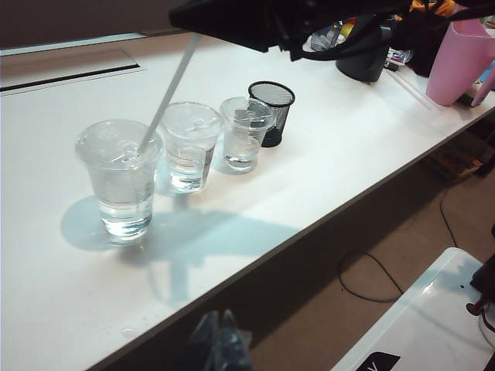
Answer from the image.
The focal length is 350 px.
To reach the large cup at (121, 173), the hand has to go left.
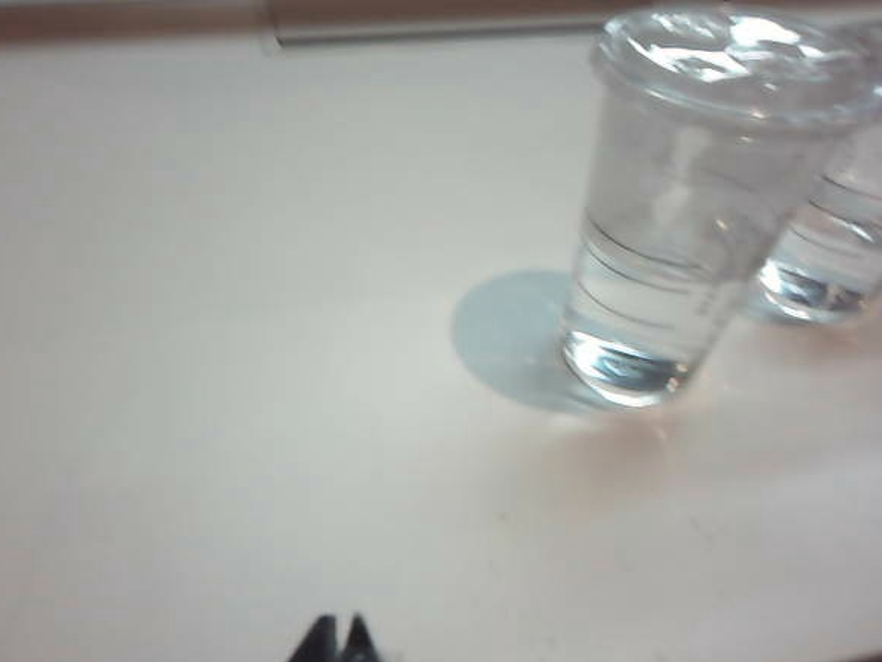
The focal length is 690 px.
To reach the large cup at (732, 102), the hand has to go right.
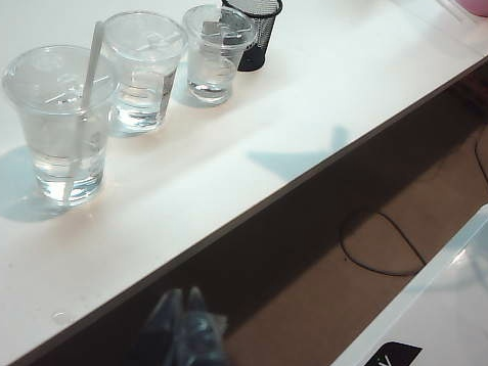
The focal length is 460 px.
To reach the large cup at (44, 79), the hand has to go left.
